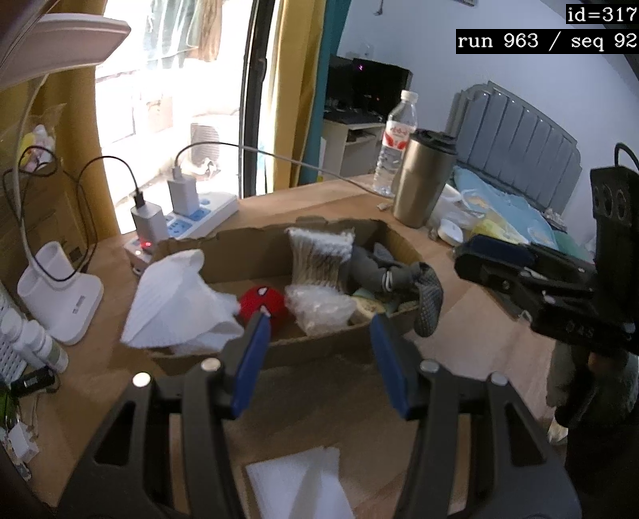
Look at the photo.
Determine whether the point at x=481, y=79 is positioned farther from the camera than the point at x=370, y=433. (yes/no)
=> yes
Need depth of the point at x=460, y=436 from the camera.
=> approx. 0.161 metres
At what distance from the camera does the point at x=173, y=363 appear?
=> approx. 0.140 metres
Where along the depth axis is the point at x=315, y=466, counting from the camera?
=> approx. 0.138 metres
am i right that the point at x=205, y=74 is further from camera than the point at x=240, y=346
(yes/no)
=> yes
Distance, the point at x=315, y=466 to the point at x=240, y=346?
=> approx. 0.138 metres
